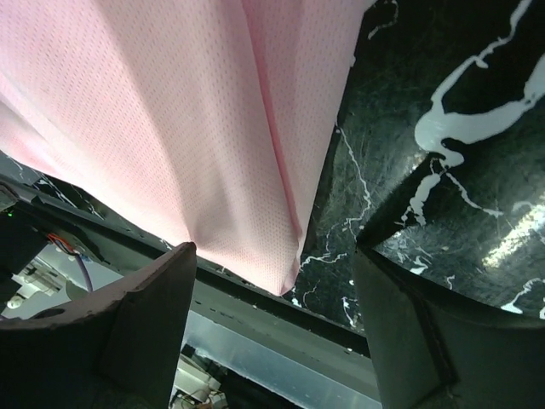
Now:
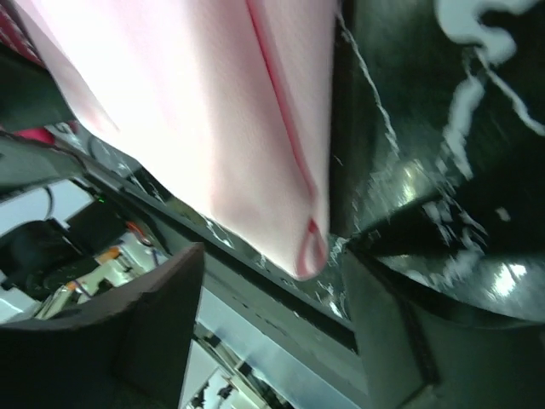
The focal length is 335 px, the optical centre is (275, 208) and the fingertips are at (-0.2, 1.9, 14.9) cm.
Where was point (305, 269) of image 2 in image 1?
[285, 288]
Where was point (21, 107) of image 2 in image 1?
out of view
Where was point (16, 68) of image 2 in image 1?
out of view
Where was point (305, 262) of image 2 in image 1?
[285, 283]
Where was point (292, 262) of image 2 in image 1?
[276, 285]
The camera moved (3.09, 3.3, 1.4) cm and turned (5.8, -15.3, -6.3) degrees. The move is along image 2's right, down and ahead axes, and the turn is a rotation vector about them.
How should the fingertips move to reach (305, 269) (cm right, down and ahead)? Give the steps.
Match in image 1: (285, 288)
Lens distortion: small
With the camera's turn undone = (285, 288) rotated by (-5.8, 15.3, 6.3) degrees = (367, 335)
Parallax in y = 335 - 269 = 66 px
Pixels from centre = 335 - 208 = 127 px
Depth = (focal length * move down - pixels from centre * move ahead) / parallax = (335 * 3.3 - 127 * 1.4) / 66 = (1105.5 - 177.8) / 66 = 927.7 / 66 = 14.1 cm
Right of the camera = (x - centre x) * depth / focal length = (305 - 275) * 14.1 / 335 = 1.3 cm
Down from the camera = (y - centre y) * depth / focal length = (269 - 208) * 14.1 / 335 = 2.6 cm
From the fingertips = (right, down, depth) - fingertips = (1.3, 2.6, 14.1) - (-0.2, 1.9, 14.9) = (1.5, 0.7, -0.8) cm
Is that point where the fingertips would close? yes
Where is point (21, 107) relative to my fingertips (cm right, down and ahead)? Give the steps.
Match in image 1: out of view, so can't triangulate
Depth ~ 22.7 cm
Right of the camera ~ -17.5 cm
Down from the camera ~ -6.9 cm
From the fingertips = (right, down, depth) - fingertips = (-17.5, -6.9, 22.7) - (-0.2, 1.9, 14.9) = (-17.3, -8.8, 7.8) cm
Is that point where the fingertips would close? no
